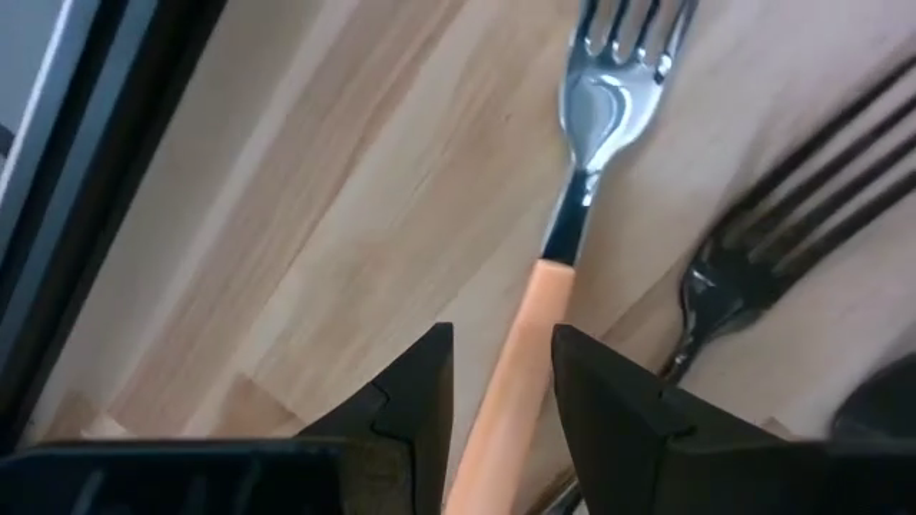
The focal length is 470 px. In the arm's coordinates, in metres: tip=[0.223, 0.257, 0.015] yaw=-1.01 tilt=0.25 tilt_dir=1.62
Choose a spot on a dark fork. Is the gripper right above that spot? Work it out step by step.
Dark fork: pixel (762, 248)
Spot straight below the gripper: (511, 324)
Gap right in the image ≈ 0.059 m
Gap up in the image ≈ 0.021 m
Image right, in the arm's axes = (cos(yaw), sin(yaw)) = (cos(-1.01), sin(-1.01)) = (0.532, -0.847)
Image up, in the arm's axes = (-sin(yaw), cos(yaw)) = (0.847, 0.532)
Move = gap right · image right + gap up · image up = 0.059 · (0.532, -0.847) + 0.021 · (0.847, 0.532) = (0.049, -0.039) m
New position = tip + move = (0.223, 0.257) + (0.049, -0.039) = (0.272, 0.218) m
Distance to move = √(0.049² + (-0.039)²) = 0.063 m
Lined up (within 0.02 m)? 0.063 ≥ 0.02, so no
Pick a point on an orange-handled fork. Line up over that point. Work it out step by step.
Orange-handled fork: pixel (611, 87)
Spot straight below the gripper: (511, 324)
Gap right in the image ≈ 0.022 m
Gap up in the image ≈ 0.058 m
Image right, in the arm's axes = (cos(yaw), sin(yaw)) = (cos(-1.01), sin(-1.01)) = (0.532, -0.847)
Image up, in the arm's axes = (-sin(yaw), cos(yaw)) = (0.847, 0.532)
Move = gap right · image right + gap up · image up = 0.022 · (0.532, -0.847) + 0.058 · (0.847, 0.532) = (0.061, 0.012) m
New position = tip + move = (0.223, 0.257) + (0.061, 0.012) = (0.284, 0.269) m
Distance to move = √(0.061² + 0.012²) = 0.062 m
Lined up before moving (within 0.02 m)? 0.062 ≥ 0.02, so no
